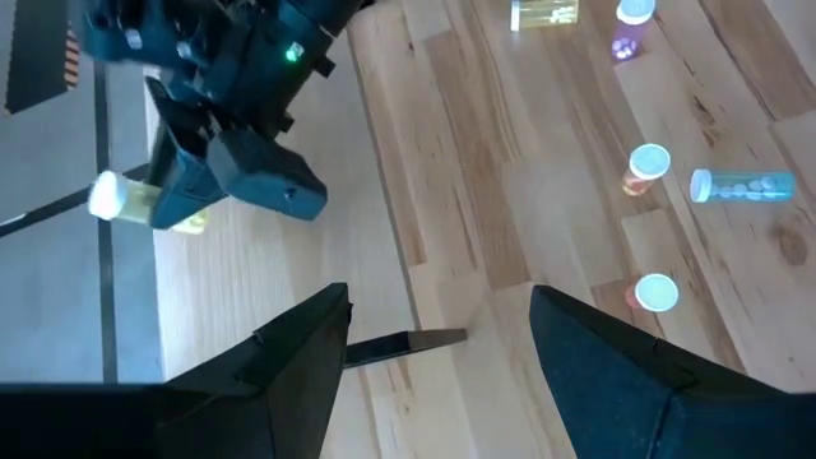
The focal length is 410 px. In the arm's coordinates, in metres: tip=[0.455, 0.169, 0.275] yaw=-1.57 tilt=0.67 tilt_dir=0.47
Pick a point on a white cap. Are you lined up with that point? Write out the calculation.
White cap: at (655, 287)
Going straight down, the gripper lands at: (529, 324)
Offset right in the image: about 0.093 m
Offset up in the image: about 0.024 m
Image right, in the arm's axes = (cos(yaw), sin(yaw)) = (cos(-1.57), sin(-1.57)) = (0.001, -1.000)
Image up, in the arm's axes = (-sin(yaw), cos(yaw)) = (1.000, 0.001)
Move = offset right * image right + offset up * image up = 0.093 * (0.001, -1.000) + 0.024 * (1.000, 0.001) = (0.024, -0.093) m
New position = tip + move = (0.455, 0.169) + (0.024, -0.093) = (0.479, 0.076) m
Length of the move = sqrt(0.024^2 + (-0.093)^2) = 0.096 m
Lined up (within 0.02 m)? 0.096 >= 0.02, so no
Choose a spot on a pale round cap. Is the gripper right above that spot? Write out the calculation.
Pale round cap: at (701, 177)
Going straight down, the gripper lands at: (529, 324)
Offset right in the image: about 0.144 m
Offset up in the image: about 0.114 m
Image right, in the arm's axes = (cos(yaw), sin(yaw)) = (cos(-1.57), sin(-1.57)) = (0.001, -1.000)
Image up, in the arm's axes = (-sin(yaw), cos(yaw)) = (1.000, 0.001)
Move = offset right * image right + offset up * image up = 0.144 * (0.001, -1.000) + 0.114 * (1.000, 0.001) = (0.114, -0.144) m
New position = tip + move = (0.455, 0.169) + (0.114, -0.144) = (0.569, 0.025) m
Length of the move = sqrt(0.114^2 + (-0.144)^2) = 0.184 m
Lined up (within 0.02 m)? 0.184 >= 0.02, so no
